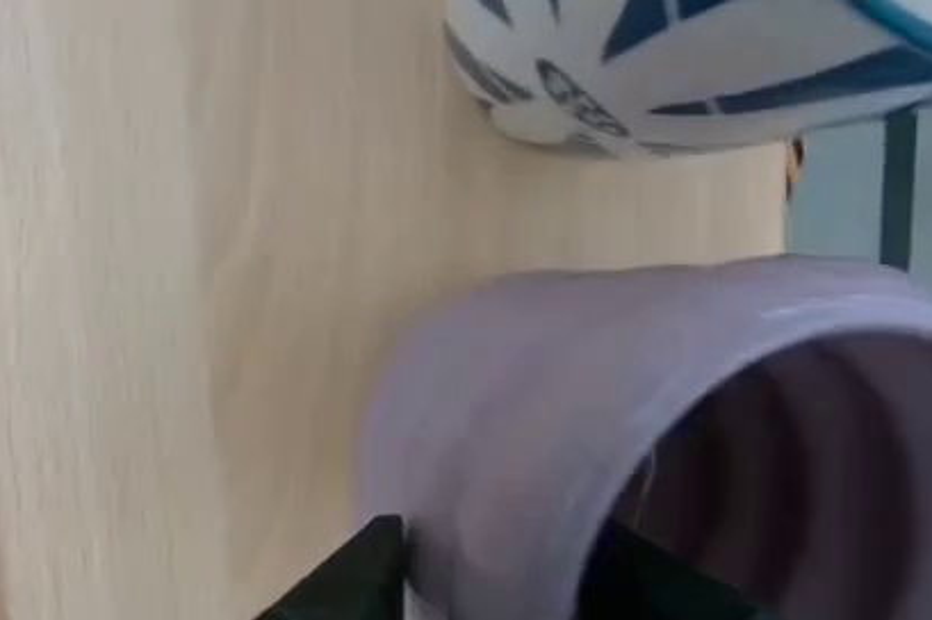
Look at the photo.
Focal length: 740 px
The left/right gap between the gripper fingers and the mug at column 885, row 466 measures 6.6cm to the right.
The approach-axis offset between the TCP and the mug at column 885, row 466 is 1.7cm.
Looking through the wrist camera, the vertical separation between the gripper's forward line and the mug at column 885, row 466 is 0.4cm up.
